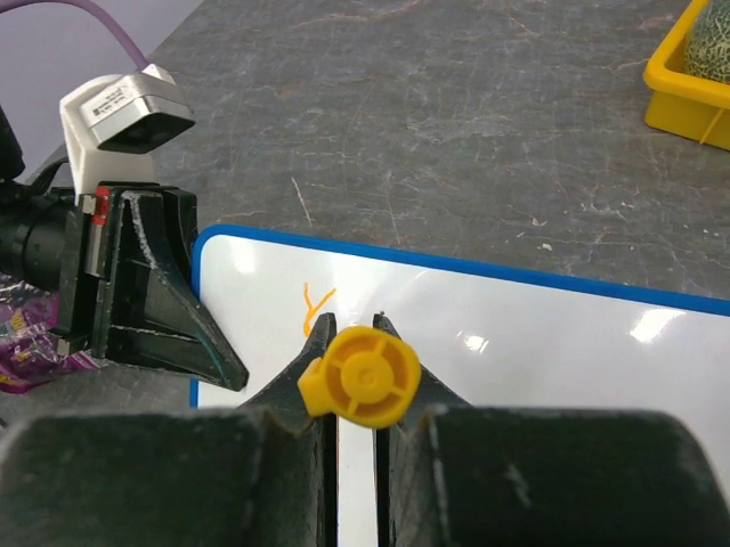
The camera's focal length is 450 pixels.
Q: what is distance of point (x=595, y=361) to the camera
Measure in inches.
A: approximately 7.7 inches
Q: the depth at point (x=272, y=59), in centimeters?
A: approximately 56.6 centimeters
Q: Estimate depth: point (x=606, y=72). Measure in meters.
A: approximately 0.438 meters
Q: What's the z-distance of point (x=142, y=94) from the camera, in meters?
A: approximately 0.223 meters
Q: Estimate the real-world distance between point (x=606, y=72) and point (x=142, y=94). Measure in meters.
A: approximately 0.427 meters
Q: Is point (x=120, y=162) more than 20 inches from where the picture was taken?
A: nope
